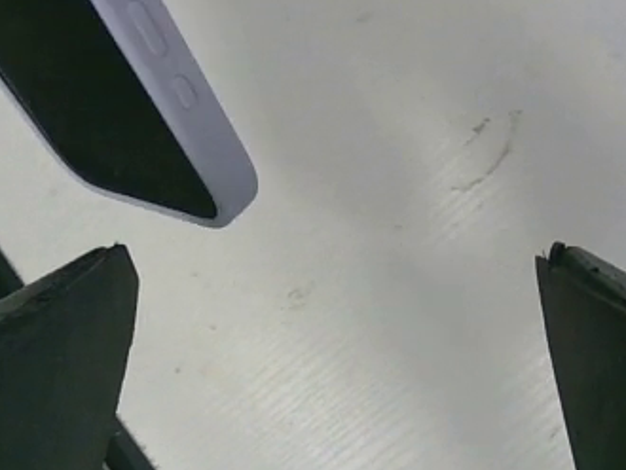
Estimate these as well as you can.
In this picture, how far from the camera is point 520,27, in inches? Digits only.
13.1

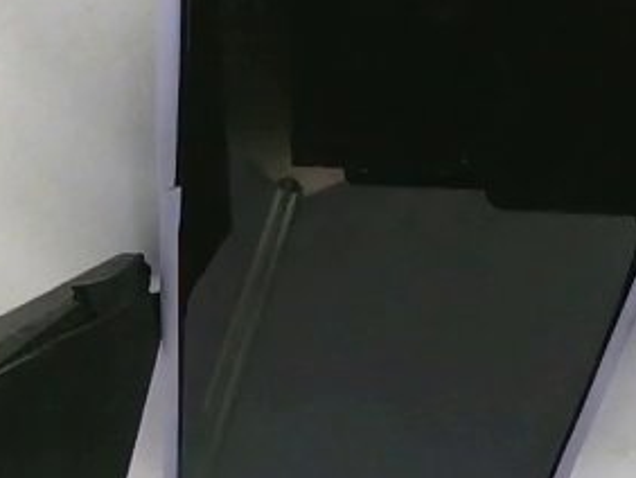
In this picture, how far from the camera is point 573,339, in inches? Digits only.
5.9

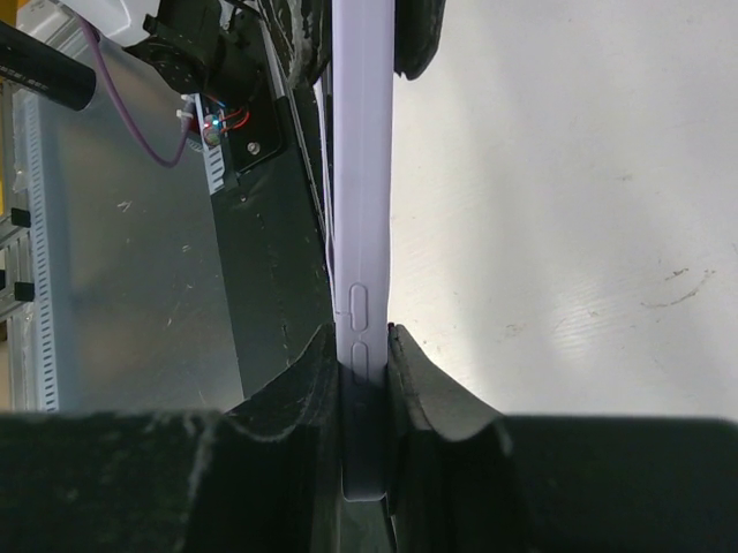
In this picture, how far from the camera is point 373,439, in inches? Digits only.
4.3

